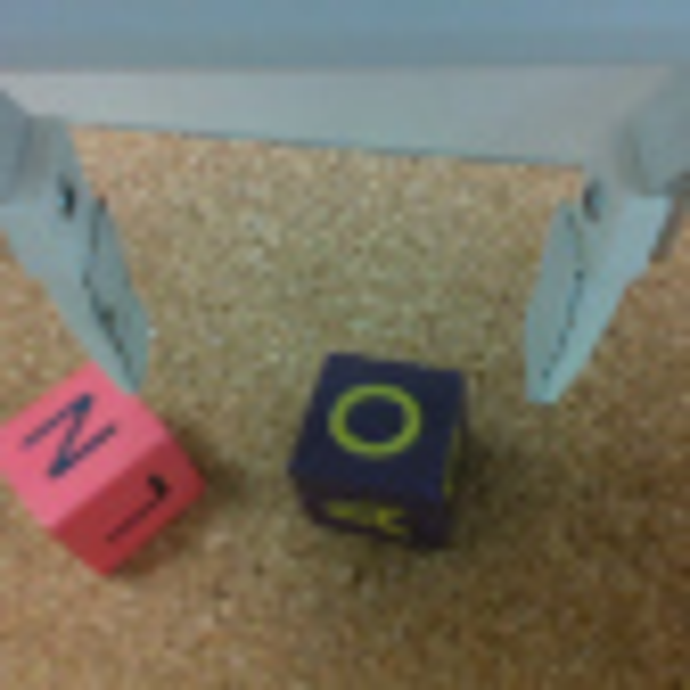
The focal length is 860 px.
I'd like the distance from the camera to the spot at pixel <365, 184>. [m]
Roughly 0.290 metres.
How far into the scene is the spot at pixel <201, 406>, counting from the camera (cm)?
25.2 centimetres.
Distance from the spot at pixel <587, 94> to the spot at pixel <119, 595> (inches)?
Somewhere around 7.9 inches.
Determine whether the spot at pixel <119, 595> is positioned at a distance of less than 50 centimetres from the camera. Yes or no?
Yes.
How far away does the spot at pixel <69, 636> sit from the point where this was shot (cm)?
The spot at pixel <69, 636> sits about 21.9 centimetres away.
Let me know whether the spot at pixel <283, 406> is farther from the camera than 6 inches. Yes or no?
Yes.
